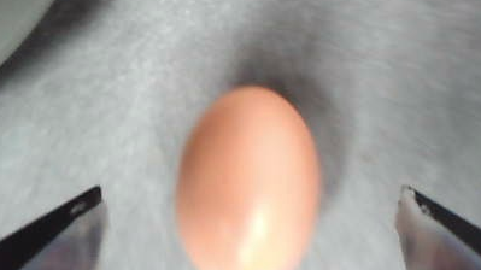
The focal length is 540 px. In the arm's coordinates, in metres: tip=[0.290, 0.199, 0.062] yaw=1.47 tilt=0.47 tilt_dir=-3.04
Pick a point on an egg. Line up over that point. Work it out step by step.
Egg: pixel (248, 189)
Going straight down, the gripper lands at: (258, 194)
Offset right in the picture ≈ -0.002 m
Offset up in the picture ≈ 0.002 m
Picture right, in the arm's axes = (cos(yaw), sin(yaw)) = (cos(1.47), sin(1.47)) = (0.101, 0.995)
Picture up, in the arm's axes = (-sin(yaw), cos(yaw)) = (-0.995, 0.101)
Move = offset right × picture right + offset up × picture up = -0.002 × (0.101, 0.995) + 0.002 × (-0.995, 0.101) = (-0.002, -0.002) m
New position = tip + move = (0.290, 0.199) + (-0.002, -0.002) = (0.288, 0.197) m
Length of the move = √((-0.002)² + (-0.002)²) = 0.003 m
Lined up before moving (within 0.02 m)? 0.003 < 0.02, so yes
